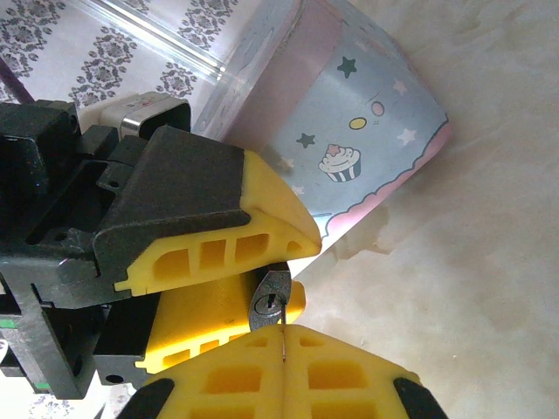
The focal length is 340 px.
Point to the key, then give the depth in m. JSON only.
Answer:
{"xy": [284, 316], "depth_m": 0.122}

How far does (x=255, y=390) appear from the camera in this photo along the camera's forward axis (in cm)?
6.8

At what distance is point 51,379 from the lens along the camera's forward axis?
4.33 inches

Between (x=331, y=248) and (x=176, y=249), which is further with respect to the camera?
(x=331, y=248)

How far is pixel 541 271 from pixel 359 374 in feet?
0.229

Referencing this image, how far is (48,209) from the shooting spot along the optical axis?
0.092m

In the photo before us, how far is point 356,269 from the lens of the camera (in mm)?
166

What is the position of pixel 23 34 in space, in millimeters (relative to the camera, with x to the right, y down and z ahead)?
(-454, -317, 603)

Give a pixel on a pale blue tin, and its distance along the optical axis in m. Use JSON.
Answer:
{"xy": [367, 130], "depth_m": 0.125}

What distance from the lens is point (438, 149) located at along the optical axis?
13.4 centimetres

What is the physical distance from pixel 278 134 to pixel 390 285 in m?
0.078

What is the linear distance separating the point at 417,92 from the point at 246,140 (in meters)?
0.066

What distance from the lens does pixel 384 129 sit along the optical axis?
0.409 ft

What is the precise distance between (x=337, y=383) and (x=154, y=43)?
78.9 centimetres

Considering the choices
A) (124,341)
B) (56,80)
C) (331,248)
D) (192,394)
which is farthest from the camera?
(56,80)

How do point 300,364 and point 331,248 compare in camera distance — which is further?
point 331,248

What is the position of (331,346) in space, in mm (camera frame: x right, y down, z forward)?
(12, 30, 76)

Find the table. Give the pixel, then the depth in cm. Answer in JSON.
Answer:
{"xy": [472, 287], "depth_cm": 11.5}

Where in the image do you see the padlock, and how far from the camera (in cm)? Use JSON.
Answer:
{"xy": [265, 297], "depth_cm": 11.6}

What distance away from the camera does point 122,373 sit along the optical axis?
117 millimetres

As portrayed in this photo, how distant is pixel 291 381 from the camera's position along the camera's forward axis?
6.3cm
